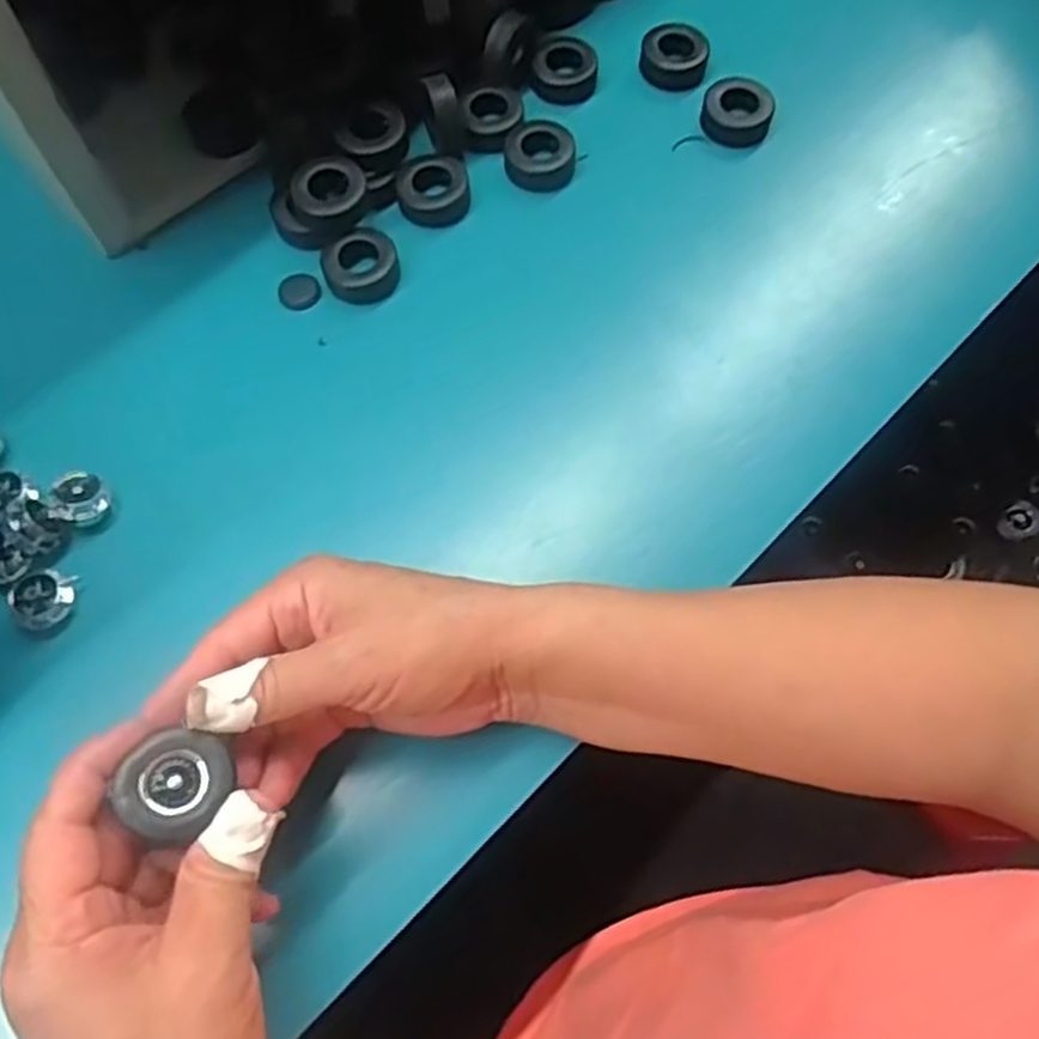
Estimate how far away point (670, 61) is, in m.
0.522
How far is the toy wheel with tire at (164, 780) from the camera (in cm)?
30.3
